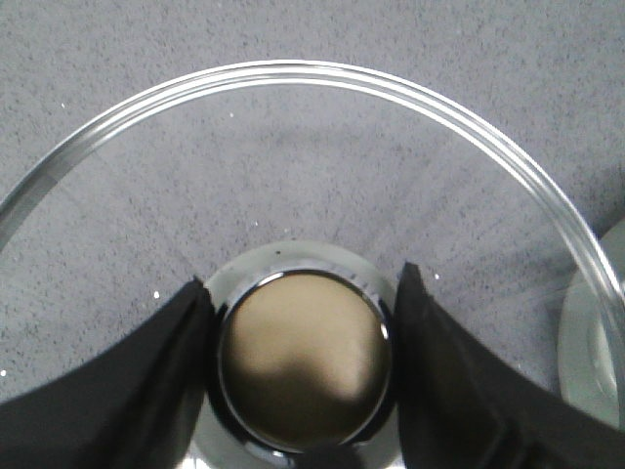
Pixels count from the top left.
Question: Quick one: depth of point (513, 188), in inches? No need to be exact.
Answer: approx. 15in

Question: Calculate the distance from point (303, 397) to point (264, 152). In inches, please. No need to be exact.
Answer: approx. 11in

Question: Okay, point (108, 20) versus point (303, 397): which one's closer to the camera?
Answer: point (303, 397)

